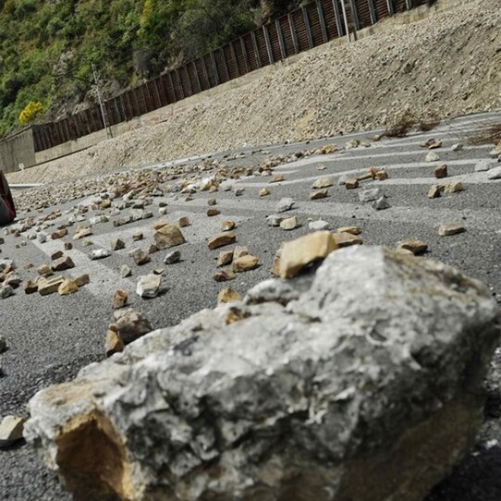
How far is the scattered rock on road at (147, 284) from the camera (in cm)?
323.4
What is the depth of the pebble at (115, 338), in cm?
247.8
